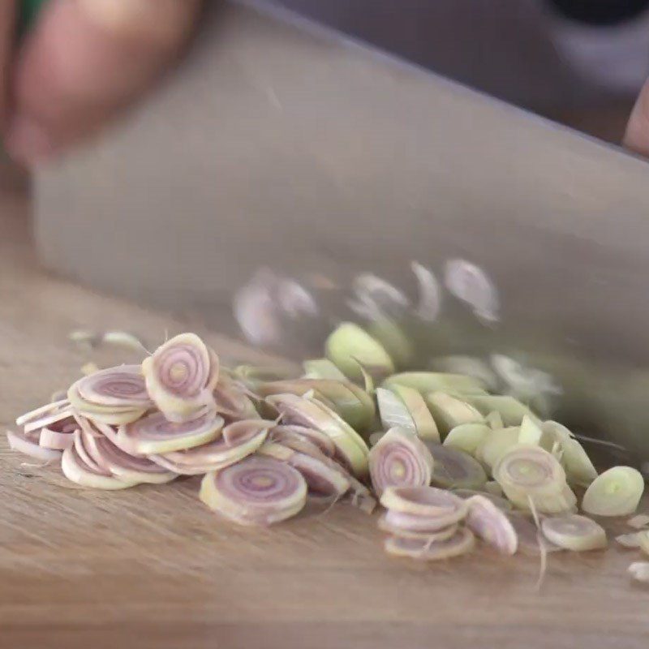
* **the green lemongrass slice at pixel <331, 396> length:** 1.7 cm
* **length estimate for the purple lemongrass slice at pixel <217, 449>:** 1.6 cm
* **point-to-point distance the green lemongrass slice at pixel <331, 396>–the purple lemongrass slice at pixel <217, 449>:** 2.3 cm
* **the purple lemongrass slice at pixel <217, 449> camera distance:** 21.1 cm
